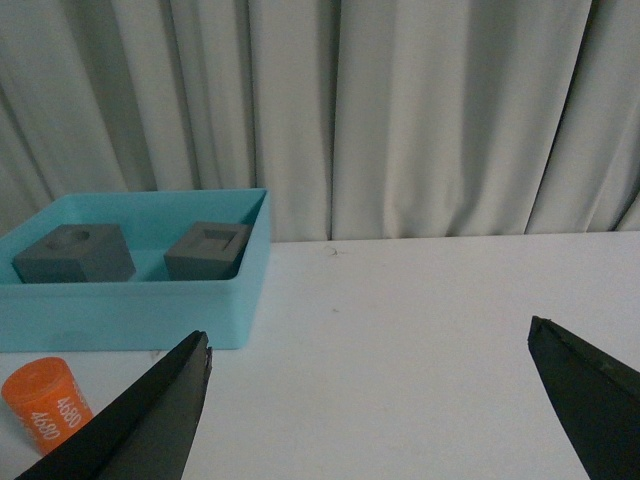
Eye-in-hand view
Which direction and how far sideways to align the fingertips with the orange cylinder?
Left 23.4 centimetres.

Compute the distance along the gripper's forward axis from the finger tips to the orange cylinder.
About 14.0 centimetres.

